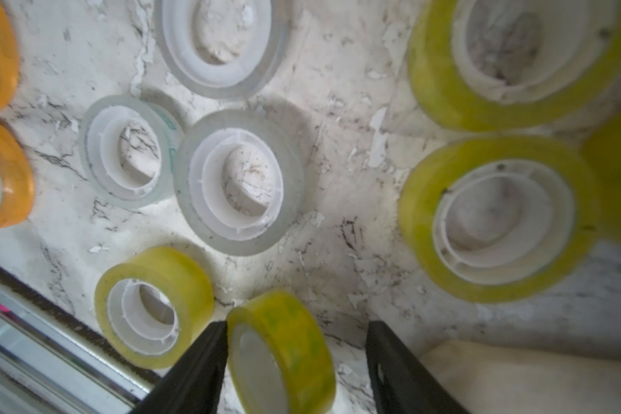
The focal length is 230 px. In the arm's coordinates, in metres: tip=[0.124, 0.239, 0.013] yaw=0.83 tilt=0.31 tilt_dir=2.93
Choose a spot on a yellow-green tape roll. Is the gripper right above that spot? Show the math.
Yellow-green tape roll: pixel (279, 357)
Where the gripper would land: (292, 337)
Gap right in the image: about -0.002 m
Gap up in the image: about 0.009 m, ignoring height (the point only appears below the landing spot because of the viewpoint)
Image right, in the arm's axes = (cos(yaw), sin(yaw)) = (cos(0.83), sin(0.83)) = (0.675, 0.738)
Image up, in the arm's axes = (-sin(yaw), cos(yaw)) = (-0.738, 0.675)
Move = gap right * image right + gap up * image up = -0.002 * (0.675, 0.738) + 0.009 * (-0.738, 0.675) = (-0.008, 0.005) m
Goal = tip + move = (0.124, 0.239) + (-0.008, 0.005) = (0.116, 0.244) m
Distance to move = sqrt((-0.008)^2 + 0.005^2) = 0.009 m
Lined up (within 0.02 m)? 0.009 < 0.02, so yes
